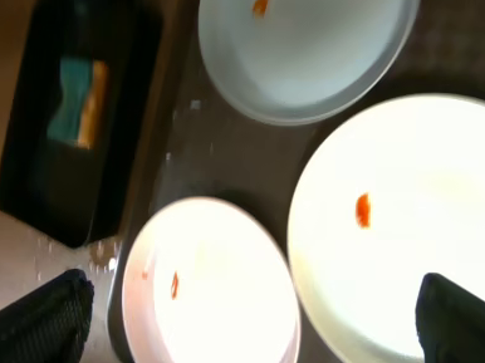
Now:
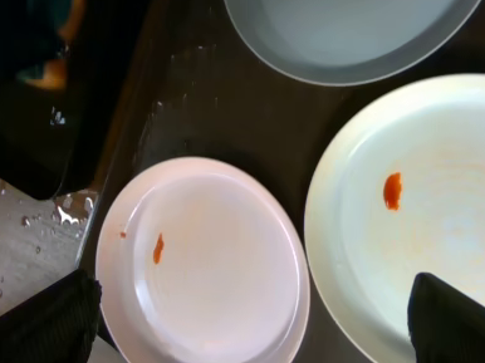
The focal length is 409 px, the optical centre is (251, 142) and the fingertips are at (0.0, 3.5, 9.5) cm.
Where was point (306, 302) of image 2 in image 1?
[298, 325]
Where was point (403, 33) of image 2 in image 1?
[355, 69]
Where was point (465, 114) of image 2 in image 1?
[414, 132]
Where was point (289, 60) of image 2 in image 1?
[264, 106]
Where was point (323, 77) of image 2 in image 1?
[292, 116]
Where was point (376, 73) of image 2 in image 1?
[335, 105]
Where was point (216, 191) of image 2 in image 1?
[219, 228]
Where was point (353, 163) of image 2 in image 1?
[326, 186]
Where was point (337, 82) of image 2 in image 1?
[303, 118]
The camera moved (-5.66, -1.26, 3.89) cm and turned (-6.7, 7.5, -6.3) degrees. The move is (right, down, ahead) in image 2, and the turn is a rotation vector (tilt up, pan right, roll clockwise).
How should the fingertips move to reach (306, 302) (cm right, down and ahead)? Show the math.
Same point in image 1: (298, 325)
Lens distortion: small
Without the rotation = (298, 325) rotated by (6.7, -7.5, 6.3) degrees = (227, 271)
Shift in x = 227 − 306 = -79 px
Pixels from centre = 227 − 251 = -24 px
Depth = (focal length × move right − pixels from centre × move ahead) / shift = (409 × (-5.66) − (-24) × 3.89) / (-79) = (-2314.94 − (-93.36)) / (-79) = -2221.58 / (-79) = 28.1 cm
Right of the camera = (x − centre x) × depth / focal length = (306 − 251) × 28.1 / 409 = 3.8 cm
Down from the camera = (y − centre y) × depth / focal length = (302 − 142) × 28.1 / 409 = 11.0 cm
Offset = (right, down, depth) − fingertips = (3.8, 11.0, 28.1) − (0.0, 3.5, 9.5) = (3.8, 7.5, 18.6) cm
Would the fingertips close on that exact spot? no
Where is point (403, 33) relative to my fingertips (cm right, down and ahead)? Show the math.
Same point in image 1: (355, 69)
Lens distortion: small
Without the rotation = (355, 69) rotated by (6.7, -7.5, 6.3) degrees = (311, 30)
Shift in x = 311 − 403 = -92 px
Pixels from centre = 311 − 251 = 60 px
Depth = (focal length × move right − pixels from centre × move ahead) / shift = (409 × (-5.66) − 60 × 3.89) / (-92) = (-2314.94 − 233.4) / (-92) = -2548.34 / (-92) = 27.7 cm
Right of the camera ≈ 10.4 cm
Down from the camera ≈ -7.4 cm
Offset = (right, down, depth) − fingertips = (10.4, -7.4, 27.7) − (0.0, 3.5, 9.5) = (10.4, -10.9, 18.2) cm
Would the fingertips close on that exact spot? no
